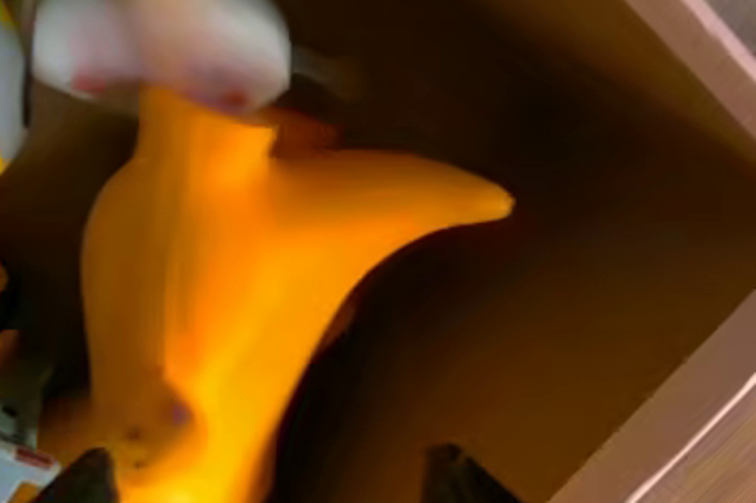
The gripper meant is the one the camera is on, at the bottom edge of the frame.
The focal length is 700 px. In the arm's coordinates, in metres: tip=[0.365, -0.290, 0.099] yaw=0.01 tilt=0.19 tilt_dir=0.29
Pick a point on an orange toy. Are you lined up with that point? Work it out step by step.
Orange toy: at (240, 236)
Spot straight below the gripper: (233, 325)
Error right in the picture ≈ 0.002 m
Error up in the picture ≈ 0.017 m
Picture right, in the arm's axes = (cos(yaw), sin(yaw)) = (cos(0.01), sin(0.01)) = (1.000, 0.010)
Picture up, in the arm's axes = (-sin(yaw), cos(yaw)) = (-0.010, 1.000)
Move = error right * picture right + error up * picture up = 0.002 * (1.000, 0.010) + 0.017 * (-0.010, 1.000) = (0.002, 0.017) m
New position = tip + move = (0.365, -0.290) + (0.002, 0.017) = (0.367, -0.273) m
Length of the move = sqrt(0.002^2 + 0.017^2) = 0.017 m
Lined up (within 0.02 m)? 0.017 < 0.02, so yes
